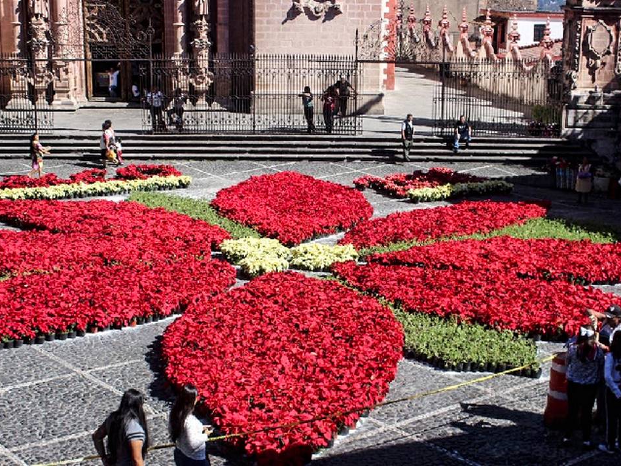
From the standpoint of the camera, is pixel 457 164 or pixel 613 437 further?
pixel 457 164

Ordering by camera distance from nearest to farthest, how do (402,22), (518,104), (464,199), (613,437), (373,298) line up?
1. (613,437)
2. (373,298)
3. (464,199)
4. (518,104)
5. (402,22)

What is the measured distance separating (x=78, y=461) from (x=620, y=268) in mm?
10398

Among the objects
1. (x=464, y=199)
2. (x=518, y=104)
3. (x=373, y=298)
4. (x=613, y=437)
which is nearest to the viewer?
(x=613, y=437)

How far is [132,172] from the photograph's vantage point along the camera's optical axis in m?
24.5

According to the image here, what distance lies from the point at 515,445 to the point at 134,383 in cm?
473

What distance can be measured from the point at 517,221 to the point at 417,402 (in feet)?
30.9

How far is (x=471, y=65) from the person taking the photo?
30581 millimetres

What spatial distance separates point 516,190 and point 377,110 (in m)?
11.2

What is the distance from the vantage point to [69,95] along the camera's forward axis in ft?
116

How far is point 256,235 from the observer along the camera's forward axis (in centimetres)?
1904

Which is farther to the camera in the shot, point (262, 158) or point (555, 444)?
point (262, 158)

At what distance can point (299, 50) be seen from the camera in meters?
35.0

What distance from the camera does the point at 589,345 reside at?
10.4 metres

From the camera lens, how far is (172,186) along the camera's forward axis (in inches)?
947

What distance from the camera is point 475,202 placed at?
71.8ft

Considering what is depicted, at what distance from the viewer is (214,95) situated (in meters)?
36.8

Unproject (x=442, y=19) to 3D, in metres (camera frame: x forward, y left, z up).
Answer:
(51.49, -6.86, 11.14)

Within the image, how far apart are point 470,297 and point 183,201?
8843 mm

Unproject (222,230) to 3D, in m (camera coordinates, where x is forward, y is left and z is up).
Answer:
(19.03, 1.70, 0.04)

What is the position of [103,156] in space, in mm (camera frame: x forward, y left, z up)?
(26683, 5596, 2081)

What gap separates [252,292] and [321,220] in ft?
17.0

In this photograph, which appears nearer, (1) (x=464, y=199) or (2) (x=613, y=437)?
(2) (x=613, y=437)
